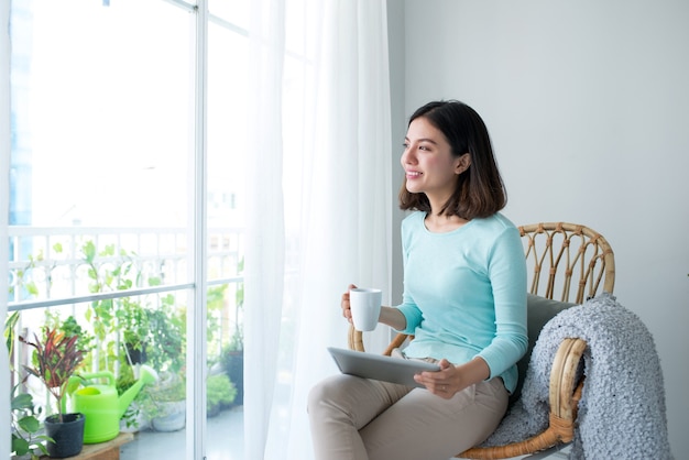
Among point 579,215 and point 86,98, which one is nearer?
point 86,98

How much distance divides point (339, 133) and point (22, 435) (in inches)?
51.3

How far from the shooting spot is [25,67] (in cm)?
139

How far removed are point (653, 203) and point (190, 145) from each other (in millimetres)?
1625

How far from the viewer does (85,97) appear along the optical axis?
1620 mm

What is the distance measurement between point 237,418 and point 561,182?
4.95 ft

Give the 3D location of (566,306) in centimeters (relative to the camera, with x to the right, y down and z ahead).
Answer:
(59, 20, 153)

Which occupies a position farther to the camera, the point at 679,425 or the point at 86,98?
the point at 679,425

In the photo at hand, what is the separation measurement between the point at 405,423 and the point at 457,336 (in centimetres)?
27

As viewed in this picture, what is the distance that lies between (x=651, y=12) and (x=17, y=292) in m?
2.22

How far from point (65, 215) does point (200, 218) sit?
42 centimetres

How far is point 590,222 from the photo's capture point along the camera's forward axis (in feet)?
7.27

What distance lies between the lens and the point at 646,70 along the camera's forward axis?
208 centimetres

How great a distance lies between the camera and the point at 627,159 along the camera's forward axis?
2.12 metres

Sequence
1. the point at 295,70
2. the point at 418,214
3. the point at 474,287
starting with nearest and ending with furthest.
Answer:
the point at 474,287
the point at 418,214
the point at 295,70

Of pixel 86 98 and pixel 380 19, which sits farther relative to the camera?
pixel 380 19

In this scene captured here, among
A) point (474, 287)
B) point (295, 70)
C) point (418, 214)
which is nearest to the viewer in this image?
point (474, 287)

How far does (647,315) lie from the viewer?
2.11 meters

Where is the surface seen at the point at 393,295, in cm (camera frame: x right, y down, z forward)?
(22, 29, 261)

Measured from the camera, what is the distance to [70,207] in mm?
1568

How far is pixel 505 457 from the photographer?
4.14 feet

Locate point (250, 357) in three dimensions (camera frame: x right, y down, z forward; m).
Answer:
(-0.28, 0.38, 1.72)

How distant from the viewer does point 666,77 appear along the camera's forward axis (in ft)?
6.70
